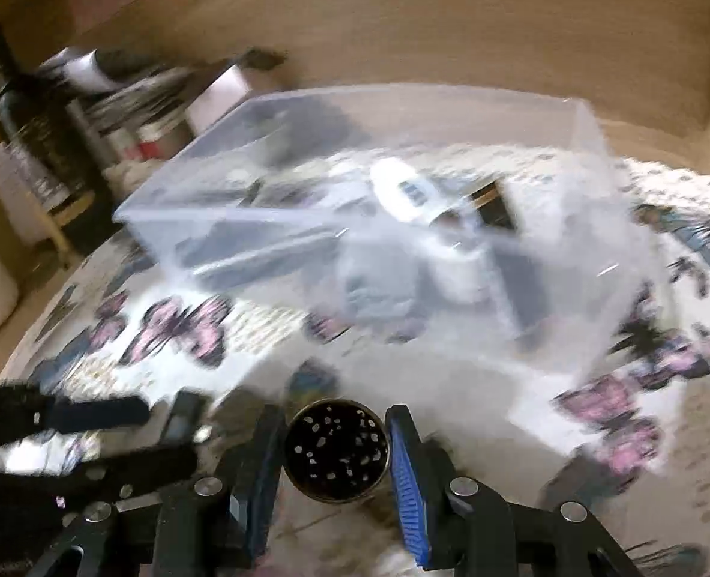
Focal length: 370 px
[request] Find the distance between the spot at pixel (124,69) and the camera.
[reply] 280 millimeters.
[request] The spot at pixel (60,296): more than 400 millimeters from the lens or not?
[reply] No.
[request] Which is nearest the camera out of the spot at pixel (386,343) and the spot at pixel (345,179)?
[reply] The spot at pixel (386,343).
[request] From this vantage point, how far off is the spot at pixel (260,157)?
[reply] 306 millimeters.
